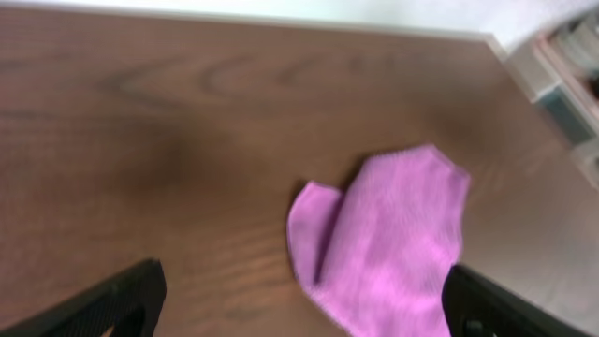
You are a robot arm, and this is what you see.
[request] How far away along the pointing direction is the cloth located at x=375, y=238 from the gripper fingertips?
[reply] 18.2 centimetres
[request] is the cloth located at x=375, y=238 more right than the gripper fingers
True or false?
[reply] true
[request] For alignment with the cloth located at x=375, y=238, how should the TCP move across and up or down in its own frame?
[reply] right 7.7 centimetres, down 13.1 centimetres
